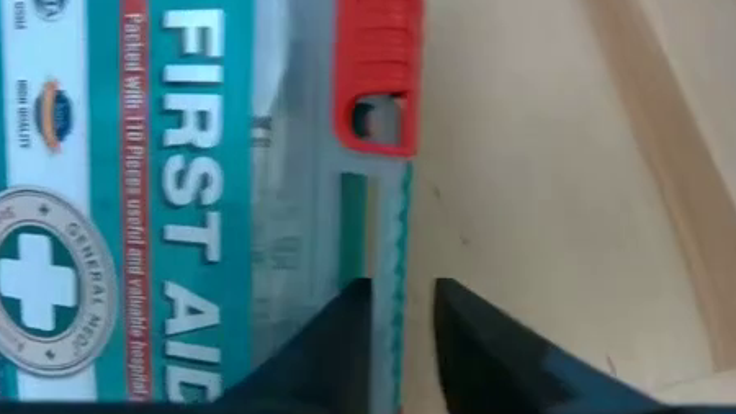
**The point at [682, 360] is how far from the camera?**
114 mm.

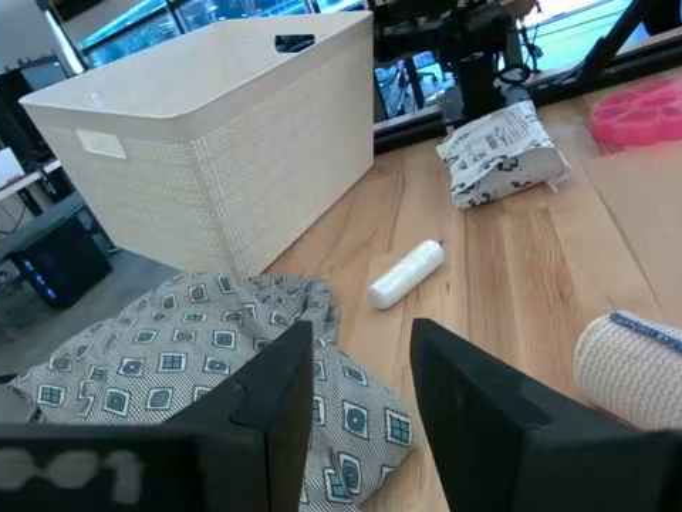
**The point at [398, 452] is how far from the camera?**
260 mm.

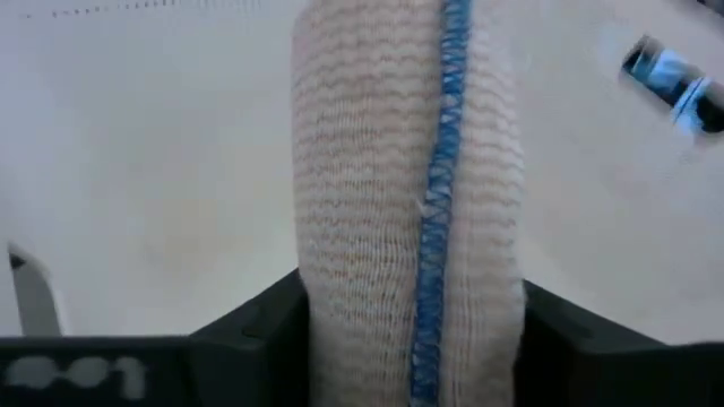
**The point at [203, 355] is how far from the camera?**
37 mm.

